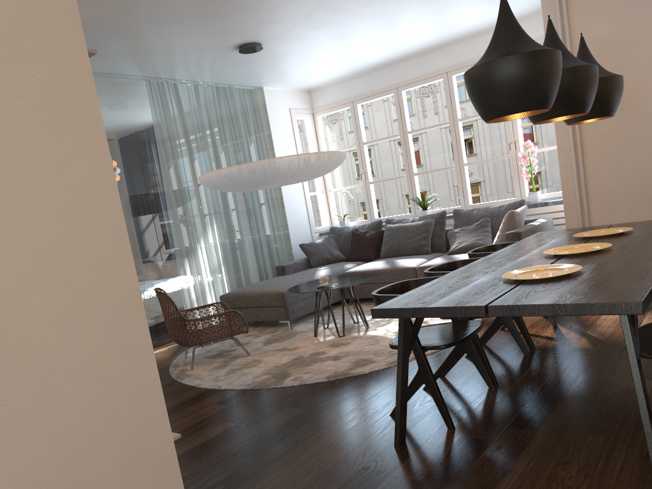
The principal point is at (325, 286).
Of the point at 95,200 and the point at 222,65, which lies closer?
the point at 95,200

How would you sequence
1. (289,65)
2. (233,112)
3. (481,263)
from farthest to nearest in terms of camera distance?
(233,112)
(289,65)
(481,263)

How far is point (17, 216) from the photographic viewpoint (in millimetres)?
811

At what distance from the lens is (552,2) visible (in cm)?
502

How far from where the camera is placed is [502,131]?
58695mm

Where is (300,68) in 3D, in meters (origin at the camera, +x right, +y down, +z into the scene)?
(-0.30, -2.55, 6.59)

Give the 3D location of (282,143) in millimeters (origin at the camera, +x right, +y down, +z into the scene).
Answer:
(-576, -1892, 7436)

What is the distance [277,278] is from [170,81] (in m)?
2.44

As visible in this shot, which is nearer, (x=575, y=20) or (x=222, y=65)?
(x=575, y=20)

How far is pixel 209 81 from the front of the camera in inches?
255

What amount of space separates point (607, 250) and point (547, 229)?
2.78 meters

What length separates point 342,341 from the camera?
482cm

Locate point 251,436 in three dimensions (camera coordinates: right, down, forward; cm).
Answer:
(-41, 82, 309)

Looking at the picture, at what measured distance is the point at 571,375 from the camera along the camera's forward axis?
317cm

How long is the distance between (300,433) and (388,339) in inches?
69.5

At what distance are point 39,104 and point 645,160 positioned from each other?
519 centimetres

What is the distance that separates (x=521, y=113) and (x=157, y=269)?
4201 millimetres

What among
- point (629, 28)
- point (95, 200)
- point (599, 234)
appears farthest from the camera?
point (629, 28)

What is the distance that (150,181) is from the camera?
5812 mm

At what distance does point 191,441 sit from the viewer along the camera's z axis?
3.17 meters

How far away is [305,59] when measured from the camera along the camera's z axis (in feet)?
20.5

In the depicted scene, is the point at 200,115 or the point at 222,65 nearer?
the point at 222,65

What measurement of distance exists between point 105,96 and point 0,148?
5.22 metres
